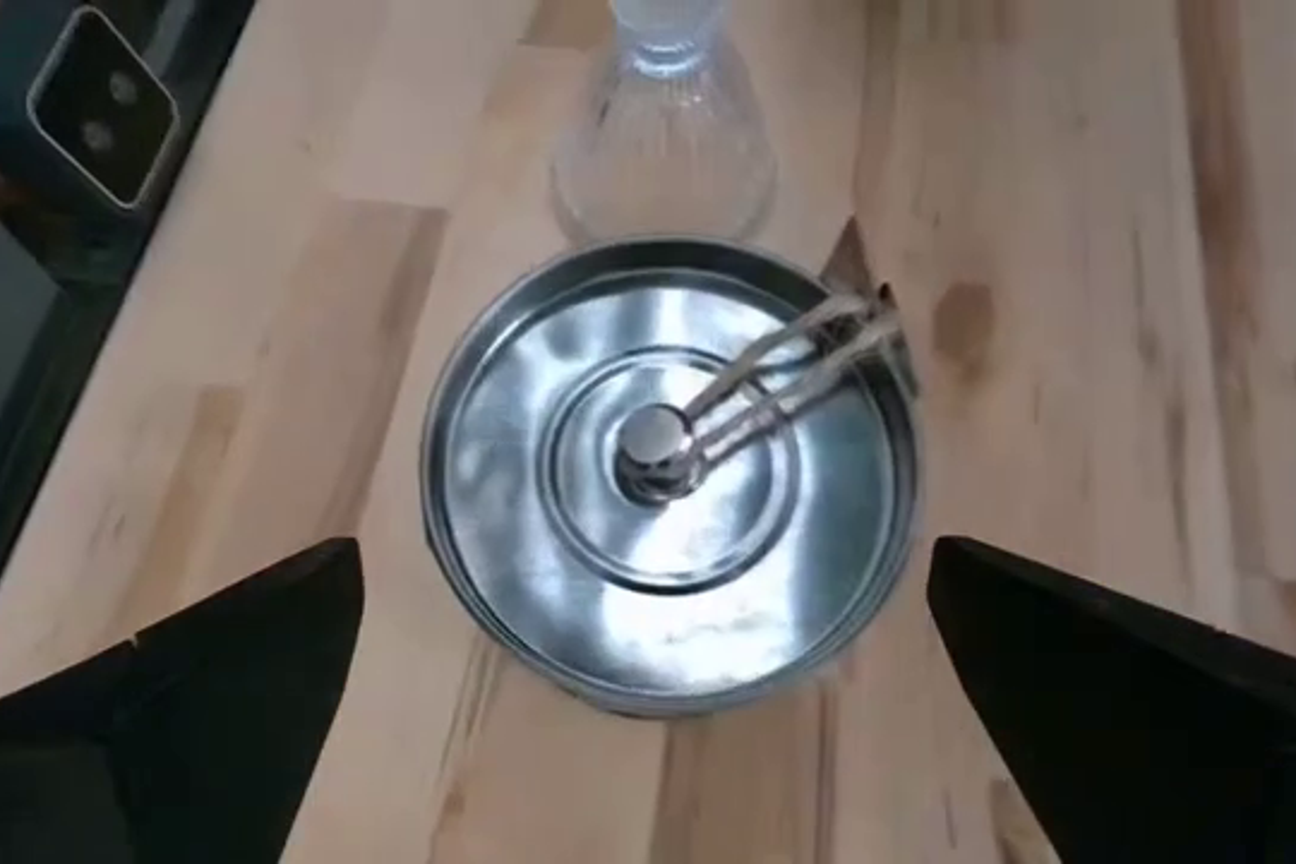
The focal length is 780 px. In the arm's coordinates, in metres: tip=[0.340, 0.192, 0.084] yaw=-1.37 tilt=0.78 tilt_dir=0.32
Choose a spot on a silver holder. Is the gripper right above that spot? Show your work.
Silver holder: pixel (675, 481)
Spot straight below the gripper: (665, 579)
Error right in the picture ≈ 0.002 m
Error up in the picture ≈ 0.015 m
Picture right, in the arm's axes = (cos(yaw), sin(yaw)) = (cos(-1.37), sin(-1.37)) = (0.199, -0.980)
Picture up, in the arm's axes = (-sin(yaw), cos(yaw)) = (0.980, 0.199)
Move = error right × picture right + error up × picture up = 0.002 × (0.199, -0.980) + 0.015 × (0.980, 0.199) = (0.015, 0.001) m
New position = tip + move = (0.340, 0.192) + (0.015, 0.001) = (0.355, 0.193) m
Length of the move = √(0.015² + 0.001²) = 0.015 m
Lined up (within 0.02 m)? 0.015 < 0.02, so yes
